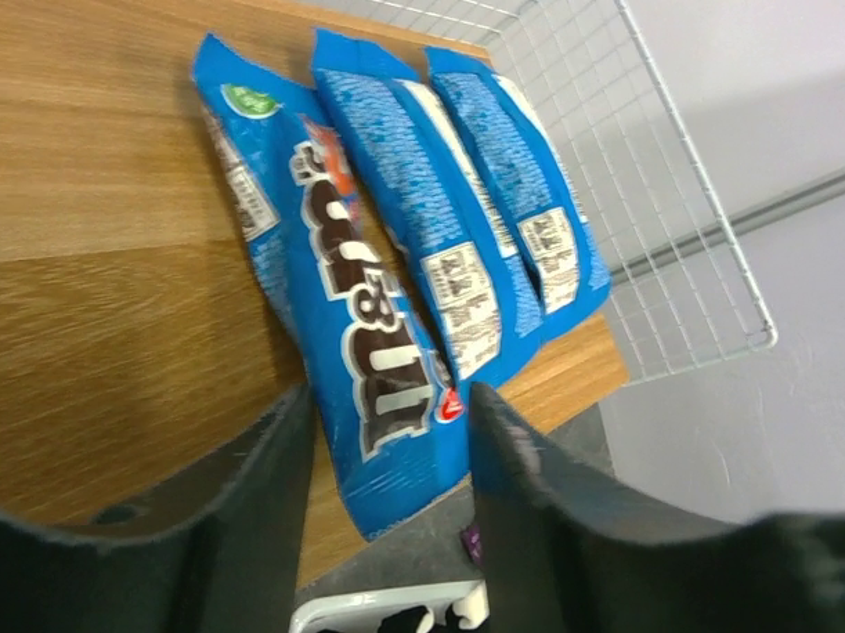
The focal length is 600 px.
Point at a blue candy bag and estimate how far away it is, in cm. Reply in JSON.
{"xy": [452, 238], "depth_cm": 20.1}
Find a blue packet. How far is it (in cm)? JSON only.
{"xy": [497, 122], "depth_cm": 25.4}
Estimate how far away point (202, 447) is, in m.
0.146
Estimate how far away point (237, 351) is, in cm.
16.1
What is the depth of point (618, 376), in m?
0.292
